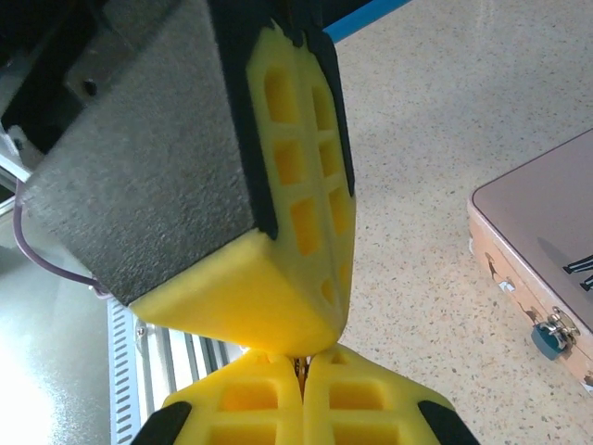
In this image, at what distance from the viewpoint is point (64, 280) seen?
0.575 m

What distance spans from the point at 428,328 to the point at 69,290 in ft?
1.715

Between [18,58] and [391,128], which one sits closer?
[18,58]

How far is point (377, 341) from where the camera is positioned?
0.360 m

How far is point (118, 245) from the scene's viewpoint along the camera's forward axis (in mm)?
57

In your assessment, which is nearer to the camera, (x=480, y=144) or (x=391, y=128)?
(x=480, y=144)

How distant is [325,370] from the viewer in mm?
74

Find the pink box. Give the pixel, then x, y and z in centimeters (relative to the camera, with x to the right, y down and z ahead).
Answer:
(542, 232), at (18.8, 0.5, 27.6)

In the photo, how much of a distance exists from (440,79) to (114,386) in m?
0.595

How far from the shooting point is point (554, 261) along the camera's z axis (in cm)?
26.2

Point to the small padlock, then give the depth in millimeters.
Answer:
[548,337], 276 millimeters

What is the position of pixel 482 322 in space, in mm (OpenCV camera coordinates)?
(172, 90, 336)

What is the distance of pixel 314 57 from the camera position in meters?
0.080

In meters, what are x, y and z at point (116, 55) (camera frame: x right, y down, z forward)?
(-0.027, -0.026, 0.054)

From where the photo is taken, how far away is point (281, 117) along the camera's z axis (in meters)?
0.061

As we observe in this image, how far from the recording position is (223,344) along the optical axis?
41.8 centimetres

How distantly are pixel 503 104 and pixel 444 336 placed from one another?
0.309 metres

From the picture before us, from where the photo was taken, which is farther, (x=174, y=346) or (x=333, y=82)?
(x=174, y=346)

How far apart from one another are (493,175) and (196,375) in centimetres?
40.6
